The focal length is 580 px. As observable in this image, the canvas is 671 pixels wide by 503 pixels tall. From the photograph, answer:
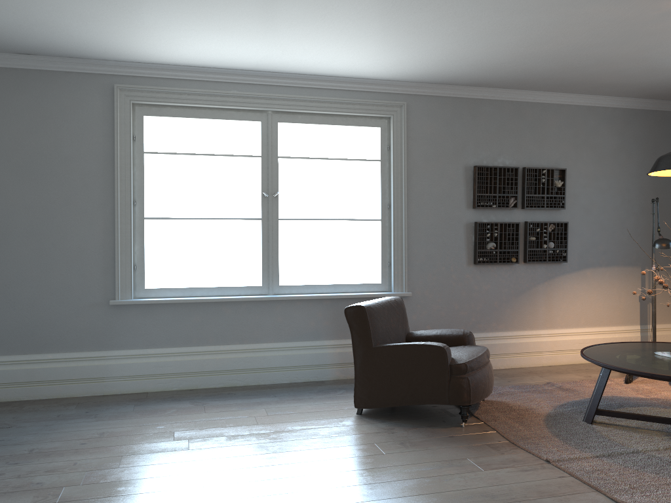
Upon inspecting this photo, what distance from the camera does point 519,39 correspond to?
432 centimetres

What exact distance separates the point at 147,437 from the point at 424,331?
2.20 meters

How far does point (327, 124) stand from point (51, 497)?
3.68 meters

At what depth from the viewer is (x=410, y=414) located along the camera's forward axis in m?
4.16

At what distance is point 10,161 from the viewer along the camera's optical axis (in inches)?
182

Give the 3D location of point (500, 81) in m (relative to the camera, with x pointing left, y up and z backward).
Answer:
(-1.54, 1.55, -5.41)

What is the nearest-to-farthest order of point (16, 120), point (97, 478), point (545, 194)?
point (97, 478), point (16, 120), point (545, 194)

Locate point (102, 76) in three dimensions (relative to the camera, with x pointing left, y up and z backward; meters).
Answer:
(1.93, 1.41, -4.81)

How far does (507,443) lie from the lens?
3539mm

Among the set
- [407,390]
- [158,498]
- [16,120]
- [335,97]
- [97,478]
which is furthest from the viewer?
[335,97]

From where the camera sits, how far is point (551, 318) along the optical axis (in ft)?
19.3

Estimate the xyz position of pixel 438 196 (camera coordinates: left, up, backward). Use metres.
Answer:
(-0.99, 0.50, -5.58)

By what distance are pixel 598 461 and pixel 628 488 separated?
364 millimetres

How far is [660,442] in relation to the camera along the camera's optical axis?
11.5ft

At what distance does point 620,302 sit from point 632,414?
259cm

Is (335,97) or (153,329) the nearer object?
(153,329)

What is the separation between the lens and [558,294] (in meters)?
5.91

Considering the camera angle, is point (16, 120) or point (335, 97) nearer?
point (16, 120)

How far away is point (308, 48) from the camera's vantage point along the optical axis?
14.7 ft

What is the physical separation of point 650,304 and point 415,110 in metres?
3.30

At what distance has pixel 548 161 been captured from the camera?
5.88 metres

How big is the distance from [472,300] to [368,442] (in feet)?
8.12
